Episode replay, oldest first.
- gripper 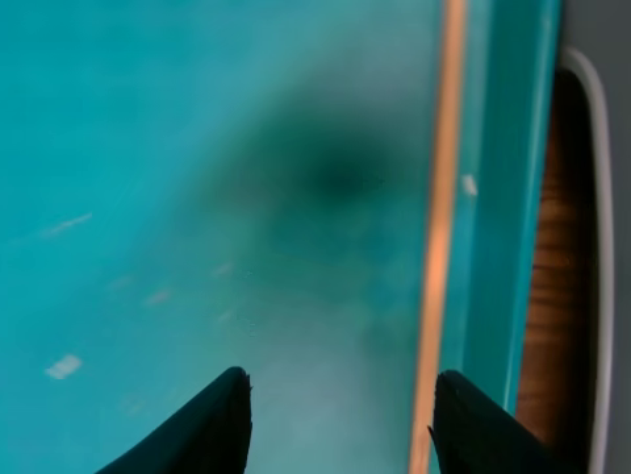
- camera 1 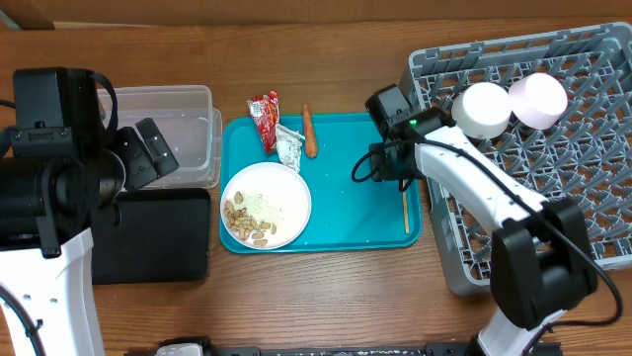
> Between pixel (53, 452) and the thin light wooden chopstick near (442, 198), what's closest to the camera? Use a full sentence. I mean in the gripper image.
Of pixel (53, 452) and the thin light wooden chopstick near (442, 198), the camera is closer to the thin light wooden chopstick near (442, 198).
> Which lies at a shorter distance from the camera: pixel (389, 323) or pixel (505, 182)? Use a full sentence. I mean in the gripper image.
Of the two, pixel (389, 323) and pixel (505, 182), the one nearest the camera is pixel (505, 182).
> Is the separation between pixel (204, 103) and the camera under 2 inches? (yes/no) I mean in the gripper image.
no
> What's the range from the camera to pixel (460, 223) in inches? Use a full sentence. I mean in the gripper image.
As far as I can tell, pixel (460, 223) is 5.5 inches from the camera.
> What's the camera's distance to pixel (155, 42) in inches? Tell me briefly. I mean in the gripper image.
From the lens, pixel (155, 42) is about 5.3 inches away.
